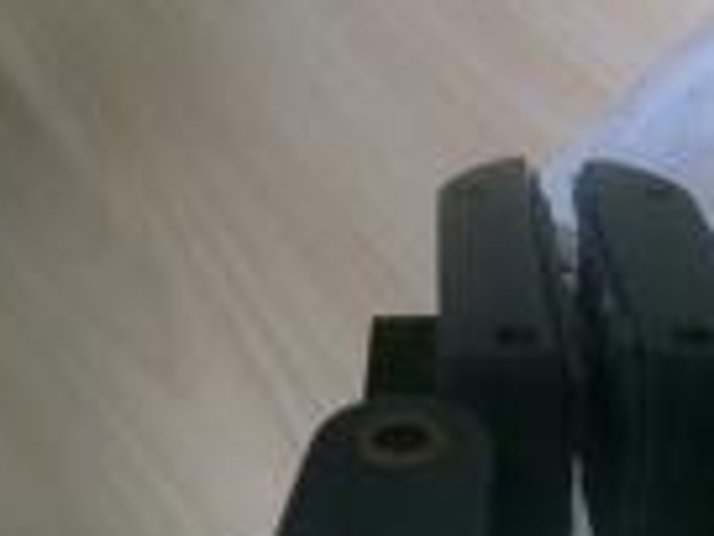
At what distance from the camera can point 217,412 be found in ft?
0.561

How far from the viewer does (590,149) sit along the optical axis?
143 millimetres

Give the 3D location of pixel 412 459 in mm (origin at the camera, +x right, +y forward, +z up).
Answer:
(3, 68, -11)

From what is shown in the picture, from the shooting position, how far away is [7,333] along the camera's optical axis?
20.5cm

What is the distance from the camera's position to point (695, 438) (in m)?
0.073

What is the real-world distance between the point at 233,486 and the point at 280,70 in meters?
0.063

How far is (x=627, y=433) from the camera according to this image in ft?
0.250

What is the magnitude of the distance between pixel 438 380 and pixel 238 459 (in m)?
0.095

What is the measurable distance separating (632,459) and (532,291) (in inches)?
0.54

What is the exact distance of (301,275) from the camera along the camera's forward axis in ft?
0.548

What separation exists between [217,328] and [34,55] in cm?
7.8

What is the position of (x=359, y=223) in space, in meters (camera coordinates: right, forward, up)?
(0.001, 0.163, 0.006)

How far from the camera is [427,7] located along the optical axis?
6.44 inches

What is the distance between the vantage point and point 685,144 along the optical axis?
13.1 centimetres

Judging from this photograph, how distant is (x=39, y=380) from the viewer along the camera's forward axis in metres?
0.197

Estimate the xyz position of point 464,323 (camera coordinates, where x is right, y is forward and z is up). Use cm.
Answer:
(0.8, 7.8, -0.4)
